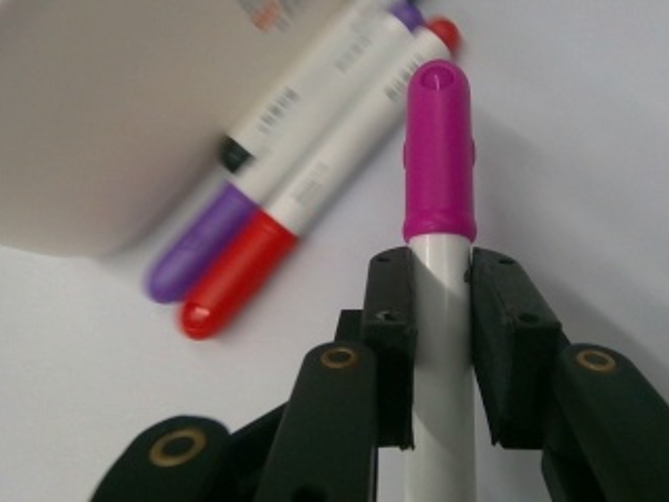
Question: What width must the gripper clear to close on the magenta-capped marker @ (437,147)?
Answer: 0.6 inches

Question: For this image, determine the depth of the magenta-capped marker @ (437,147).
Answer: 4.0 inches

